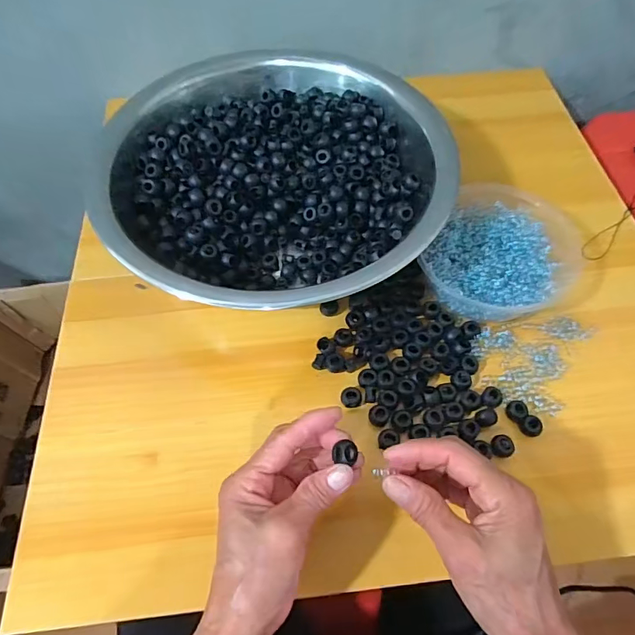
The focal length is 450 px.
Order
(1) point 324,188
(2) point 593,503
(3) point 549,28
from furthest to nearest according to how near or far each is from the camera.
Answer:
(3) point 549,28 → (1) point 324,188 → (2) point 593,503

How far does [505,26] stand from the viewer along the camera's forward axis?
0.559 m

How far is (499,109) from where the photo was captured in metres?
0.616

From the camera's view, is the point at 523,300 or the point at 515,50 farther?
the point at 515,50

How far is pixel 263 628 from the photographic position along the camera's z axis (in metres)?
0.253

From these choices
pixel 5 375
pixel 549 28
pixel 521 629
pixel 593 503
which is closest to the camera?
pixel 521 629

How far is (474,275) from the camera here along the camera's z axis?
41.6 cm

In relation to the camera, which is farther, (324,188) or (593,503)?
(324,188)

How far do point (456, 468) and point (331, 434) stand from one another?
86 millimetres

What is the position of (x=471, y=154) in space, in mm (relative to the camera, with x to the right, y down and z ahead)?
(191, -202, 564)

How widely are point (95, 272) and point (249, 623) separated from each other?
0.352 meters

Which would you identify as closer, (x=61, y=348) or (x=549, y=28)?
(x=61, y=348)

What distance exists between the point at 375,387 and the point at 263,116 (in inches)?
11.95

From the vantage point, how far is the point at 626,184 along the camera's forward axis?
548mm

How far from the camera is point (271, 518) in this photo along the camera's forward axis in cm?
26.7

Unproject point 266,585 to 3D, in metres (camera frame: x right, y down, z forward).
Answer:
(-0.028, 0.149, 0.252)

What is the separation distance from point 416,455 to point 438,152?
27.8cm

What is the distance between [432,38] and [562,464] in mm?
524

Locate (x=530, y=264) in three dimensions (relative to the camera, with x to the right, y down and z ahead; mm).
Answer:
(195, -49, 415)

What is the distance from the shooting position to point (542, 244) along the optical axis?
41.8cm

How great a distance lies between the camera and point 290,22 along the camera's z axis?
1.972 ft

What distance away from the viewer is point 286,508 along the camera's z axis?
0.899ft

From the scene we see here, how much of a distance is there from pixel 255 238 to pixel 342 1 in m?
0.363
